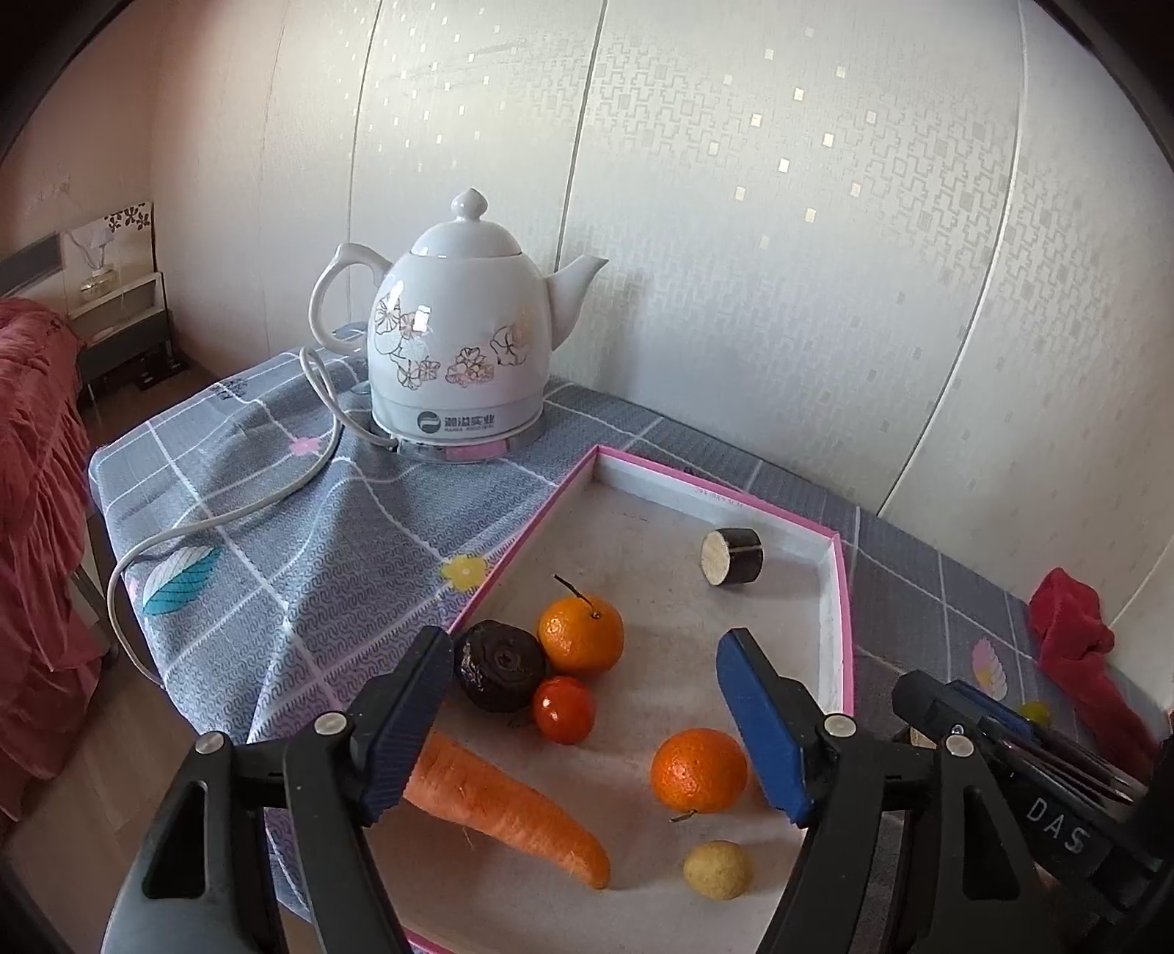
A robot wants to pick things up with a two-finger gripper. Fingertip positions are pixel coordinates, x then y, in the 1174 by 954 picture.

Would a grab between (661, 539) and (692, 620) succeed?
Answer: No

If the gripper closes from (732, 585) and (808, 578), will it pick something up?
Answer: No

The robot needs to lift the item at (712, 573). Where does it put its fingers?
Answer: [[685, 574], [764, 572]]

